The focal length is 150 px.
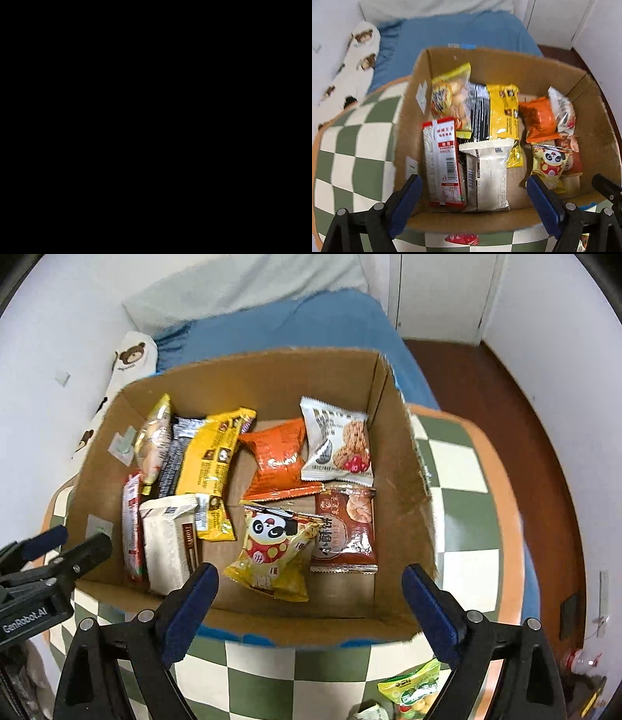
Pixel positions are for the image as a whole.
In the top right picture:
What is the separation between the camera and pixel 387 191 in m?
0.214

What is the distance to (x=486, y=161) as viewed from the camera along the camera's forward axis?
0.629 feet

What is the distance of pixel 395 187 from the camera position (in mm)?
132

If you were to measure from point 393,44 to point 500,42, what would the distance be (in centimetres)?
79.6

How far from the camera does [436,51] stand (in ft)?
0.714

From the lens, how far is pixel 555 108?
0.261 metres

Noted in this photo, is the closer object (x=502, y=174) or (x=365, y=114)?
(x=502, y=174)

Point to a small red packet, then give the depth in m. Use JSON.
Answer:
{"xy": [462, 239], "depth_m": 0.193}

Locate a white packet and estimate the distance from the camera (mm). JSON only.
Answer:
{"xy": [490, 176], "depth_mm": 189}

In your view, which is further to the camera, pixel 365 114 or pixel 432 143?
pixel 365 114

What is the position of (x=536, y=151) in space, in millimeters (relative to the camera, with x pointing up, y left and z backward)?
(-42, -116, -227)

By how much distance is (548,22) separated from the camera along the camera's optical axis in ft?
4.161

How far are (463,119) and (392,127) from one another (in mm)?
144

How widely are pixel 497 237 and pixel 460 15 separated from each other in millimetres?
1486

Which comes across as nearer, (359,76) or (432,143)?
(432,143)

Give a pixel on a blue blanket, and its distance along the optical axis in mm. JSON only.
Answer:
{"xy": [453, 35], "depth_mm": 931}

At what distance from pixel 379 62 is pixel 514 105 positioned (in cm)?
103.4

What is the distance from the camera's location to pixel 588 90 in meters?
0.229

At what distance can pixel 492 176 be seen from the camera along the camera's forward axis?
0.190m

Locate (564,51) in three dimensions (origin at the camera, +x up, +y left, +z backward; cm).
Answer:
(108.6, -135.8, -158.5)
